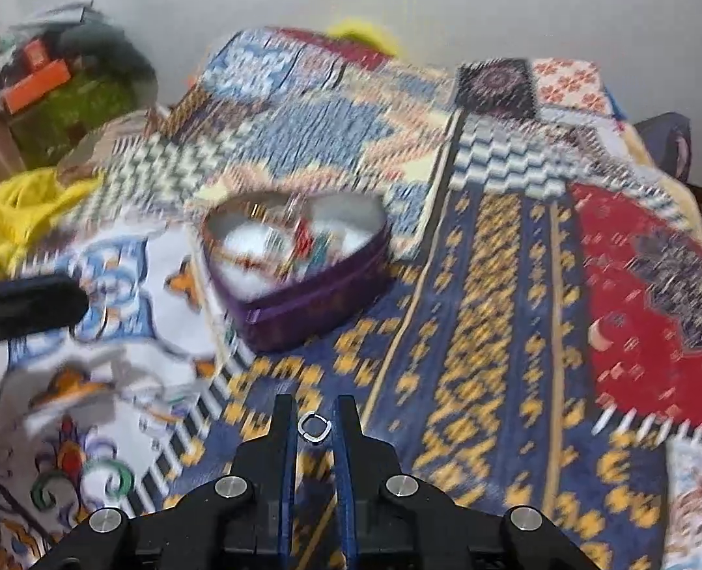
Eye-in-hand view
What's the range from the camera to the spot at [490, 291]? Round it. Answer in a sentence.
The camera's distance to the spot at [490, 291] comes out to 19 centimetres.
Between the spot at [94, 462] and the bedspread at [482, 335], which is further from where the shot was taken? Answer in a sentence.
Depth comparison of the bedspread at [482, 335] and the spot at [94, 462]: the farther is the bedspread at [482, 335].
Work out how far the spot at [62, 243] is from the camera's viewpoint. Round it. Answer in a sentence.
Seen from the camera, the spot at [62, 243] lies at a depth of 27 centimetres.
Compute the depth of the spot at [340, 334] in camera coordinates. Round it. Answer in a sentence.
The spot at [340, 334] has a depth from the camera of 18 centimetres.
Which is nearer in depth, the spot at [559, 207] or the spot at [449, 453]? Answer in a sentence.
Of the spot at [559, 207] and the spot at [449, 453], nearest the camera position is the spot at [449, 453].
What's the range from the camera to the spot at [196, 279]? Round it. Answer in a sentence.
The distance from the camera to the spot at [196, 279] is 21 centimetres.
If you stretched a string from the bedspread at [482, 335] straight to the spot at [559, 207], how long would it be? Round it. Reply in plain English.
Straight-line distance, the bedspread at [482, 335] to the spot at [559, 207]: 13 centimetres.
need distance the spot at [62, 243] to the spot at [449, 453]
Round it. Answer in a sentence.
The actual distance between the spot at [62, 243] and the spot at [449, 453] is close to 32 centimetres.
